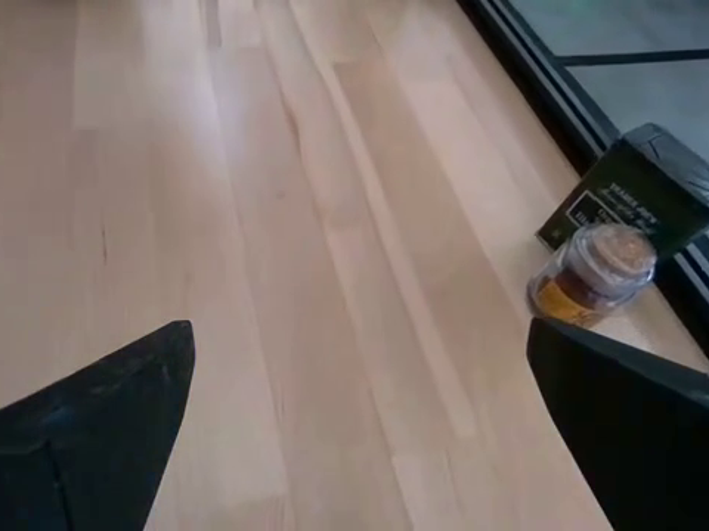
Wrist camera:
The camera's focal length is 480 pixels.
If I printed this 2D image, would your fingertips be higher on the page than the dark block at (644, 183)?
No.
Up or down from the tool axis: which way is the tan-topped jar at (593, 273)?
Down.
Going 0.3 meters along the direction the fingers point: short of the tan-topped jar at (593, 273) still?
No.
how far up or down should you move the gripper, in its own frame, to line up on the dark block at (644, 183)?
0.012 meters up.
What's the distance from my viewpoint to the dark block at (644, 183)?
0.231 meters.
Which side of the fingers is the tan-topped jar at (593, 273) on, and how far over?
0.125 meters to the right.
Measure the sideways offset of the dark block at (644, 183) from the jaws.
0.152 meters to the right.
